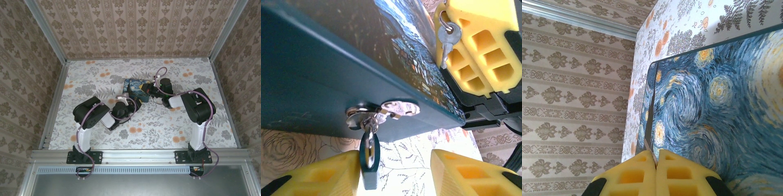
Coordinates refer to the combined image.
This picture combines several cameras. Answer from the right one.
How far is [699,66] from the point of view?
108 millimetres

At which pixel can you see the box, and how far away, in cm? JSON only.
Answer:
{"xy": [717, 94], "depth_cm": 9.0}

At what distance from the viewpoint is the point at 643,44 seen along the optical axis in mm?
541

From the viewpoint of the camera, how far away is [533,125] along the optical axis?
603mm

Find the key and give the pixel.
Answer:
(648, 148)

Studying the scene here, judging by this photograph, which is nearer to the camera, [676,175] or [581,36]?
[676,175]

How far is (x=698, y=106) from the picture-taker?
104mm

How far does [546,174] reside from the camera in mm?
613

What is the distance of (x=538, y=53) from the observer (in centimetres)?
61.3

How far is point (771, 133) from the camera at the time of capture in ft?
0.203

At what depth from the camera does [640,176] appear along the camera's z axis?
7.2 cm

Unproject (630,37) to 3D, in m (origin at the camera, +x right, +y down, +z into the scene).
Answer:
(-0.106, -0.276, 0.731)

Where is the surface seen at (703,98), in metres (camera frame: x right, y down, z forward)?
(0.032, 0.000, 0.100)

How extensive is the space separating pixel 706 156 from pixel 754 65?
2.11 inches

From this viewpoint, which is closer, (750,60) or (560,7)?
(750,60)

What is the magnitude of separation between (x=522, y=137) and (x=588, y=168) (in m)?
0.271

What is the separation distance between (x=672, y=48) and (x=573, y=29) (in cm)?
53.8

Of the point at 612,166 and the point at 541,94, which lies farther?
the point at 612,166

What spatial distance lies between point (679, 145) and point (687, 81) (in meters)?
0.047
